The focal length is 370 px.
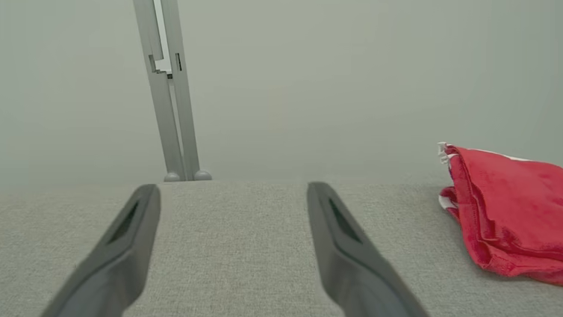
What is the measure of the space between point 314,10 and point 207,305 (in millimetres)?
579

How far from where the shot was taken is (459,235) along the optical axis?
383 mm

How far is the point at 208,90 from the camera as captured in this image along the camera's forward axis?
749 mm

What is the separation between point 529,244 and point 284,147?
52.5cm

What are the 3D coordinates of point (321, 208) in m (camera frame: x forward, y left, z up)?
(0.099, -0.010, -0.013)

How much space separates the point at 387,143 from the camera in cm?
81.8

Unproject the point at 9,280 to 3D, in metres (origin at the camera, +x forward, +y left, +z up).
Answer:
(0.308, 0.256, -0.117)

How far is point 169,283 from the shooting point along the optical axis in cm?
30.9

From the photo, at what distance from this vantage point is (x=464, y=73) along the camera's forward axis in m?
0.77

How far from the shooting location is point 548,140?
2.767 ft

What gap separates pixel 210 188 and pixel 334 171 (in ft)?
1.34

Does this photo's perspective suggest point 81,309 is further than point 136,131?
No

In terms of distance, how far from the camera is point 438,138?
818 millimetres

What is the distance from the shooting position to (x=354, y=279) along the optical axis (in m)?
0.08

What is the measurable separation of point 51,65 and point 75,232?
0.50 metres

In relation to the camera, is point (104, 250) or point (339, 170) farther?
point (339, 170)

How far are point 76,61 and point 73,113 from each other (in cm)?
11.5

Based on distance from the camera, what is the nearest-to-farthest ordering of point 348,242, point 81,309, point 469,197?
point 81,309 < point 348,242 < point 469,197

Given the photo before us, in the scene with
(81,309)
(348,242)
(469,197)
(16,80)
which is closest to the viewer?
(81,309)

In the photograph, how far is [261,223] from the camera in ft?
1.30

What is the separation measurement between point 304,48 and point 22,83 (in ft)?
1.97

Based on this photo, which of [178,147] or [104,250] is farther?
[178,147]

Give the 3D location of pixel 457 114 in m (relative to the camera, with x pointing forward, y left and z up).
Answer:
(0.803, -0.347, 0.088)
